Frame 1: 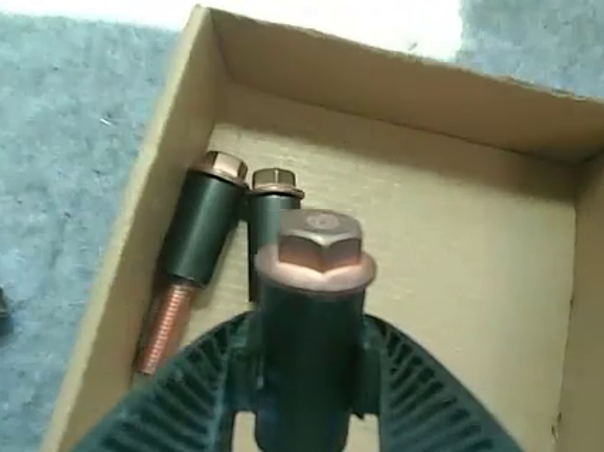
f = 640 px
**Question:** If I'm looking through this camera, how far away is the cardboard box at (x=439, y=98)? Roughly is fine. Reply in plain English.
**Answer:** Around 213 mm.

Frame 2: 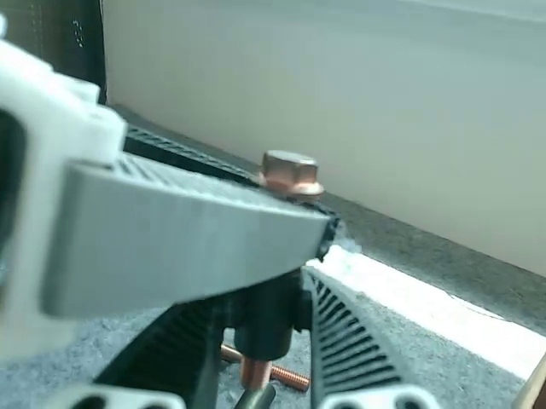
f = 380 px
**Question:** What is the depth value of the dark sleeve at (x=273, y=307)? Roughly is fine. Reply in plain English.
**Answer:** Depth: 115 mm.

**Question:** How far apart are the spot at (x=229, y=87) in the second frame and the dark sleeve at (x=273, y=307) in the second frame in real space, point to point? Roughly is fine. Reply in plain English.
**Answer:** Estimated: 520 mm.

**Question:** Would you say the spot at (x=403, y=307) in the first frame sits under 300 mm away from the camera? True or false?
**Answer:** True

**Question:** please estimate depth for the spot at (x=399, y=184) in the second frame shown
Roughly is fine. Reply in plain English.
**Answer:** Roughly 488 mm.

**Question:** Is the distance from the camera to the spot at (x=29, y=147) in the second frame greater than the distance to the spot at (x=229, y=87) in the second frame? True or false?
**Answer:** False

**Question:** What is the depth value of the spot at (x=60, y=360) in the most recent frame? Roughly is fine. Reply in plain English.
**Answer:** Depth: 250 mm.

